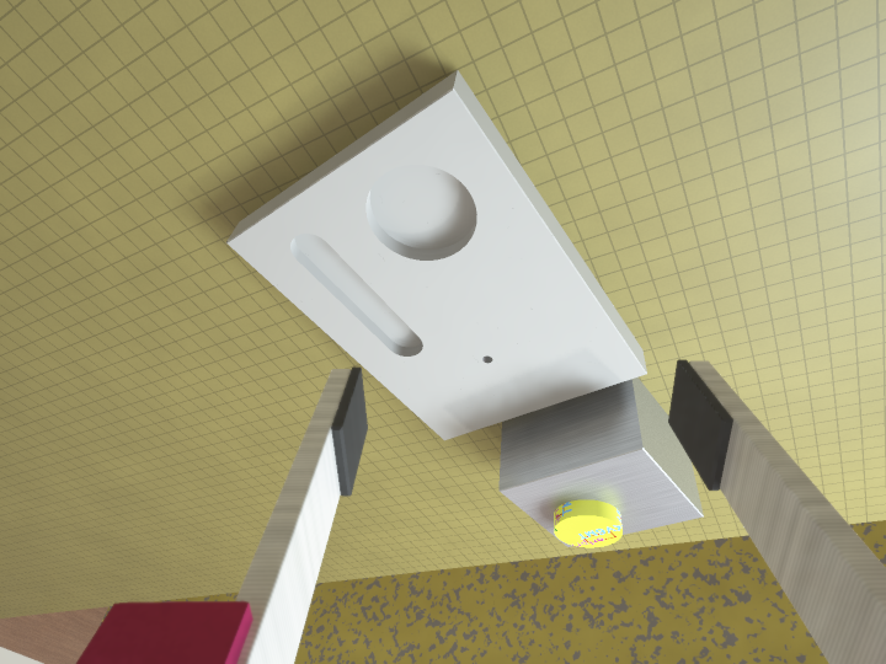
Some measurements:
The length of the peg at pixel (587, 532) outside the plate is 1 cm.
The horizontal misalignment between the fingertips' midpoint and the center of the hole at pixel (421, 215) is 6 cm.
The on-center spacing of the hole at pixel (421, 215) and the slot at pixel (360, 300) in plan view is 6 cm.
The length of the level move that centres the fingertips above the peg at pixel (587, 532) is 21 cm.
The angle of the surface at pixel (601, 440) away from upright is 0 deg.
